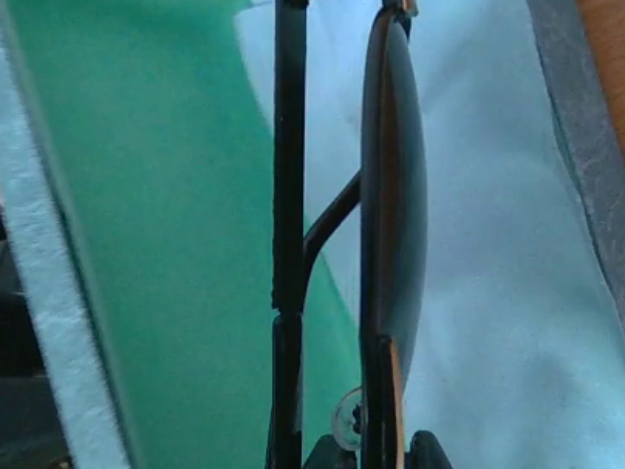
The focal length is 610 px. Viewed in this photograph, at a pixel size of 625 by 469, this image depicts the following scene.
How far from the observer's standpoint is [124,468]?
9.9 cm

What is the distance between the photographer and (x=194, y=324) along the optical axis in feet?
0.389

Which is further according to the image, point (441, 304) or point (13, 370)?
point (13, 370)

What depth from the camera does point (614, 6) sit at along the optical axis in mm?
105

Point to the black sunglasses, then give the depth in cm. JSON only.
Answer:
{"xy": [393, 191], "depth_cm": 8.4}

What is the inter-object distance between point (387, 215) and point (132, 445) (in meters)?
0.057

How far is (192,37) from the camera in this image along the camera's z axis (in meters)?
0.143

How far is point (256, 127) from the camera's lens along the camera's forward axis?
150 mm

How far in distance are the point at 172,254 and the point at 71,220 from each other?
0.069 feet

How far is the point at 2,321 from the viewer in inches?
6.23

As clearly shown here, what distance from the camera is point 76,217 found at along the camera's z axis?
0.348 feet

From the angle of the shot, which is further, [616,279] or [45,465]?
[45,465]

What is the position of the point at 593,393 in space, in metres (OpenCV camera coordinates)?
(0.056, 0.032, 0.115)

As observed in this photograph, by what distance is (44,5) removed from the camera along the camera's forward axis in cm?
11.4

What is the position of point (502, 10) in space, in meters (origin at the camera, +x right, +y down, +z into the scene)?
(0.037, -0.044, 0.115)

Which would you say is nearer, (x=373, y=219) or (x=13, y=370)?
(x=373, y=219)

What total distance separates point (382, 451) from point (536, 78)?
76mm

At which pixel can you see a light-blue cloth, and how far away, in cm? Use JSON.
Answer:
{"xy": [520, 345], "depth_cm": 12.6}

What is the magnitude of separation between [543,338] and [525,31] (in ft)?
0.201
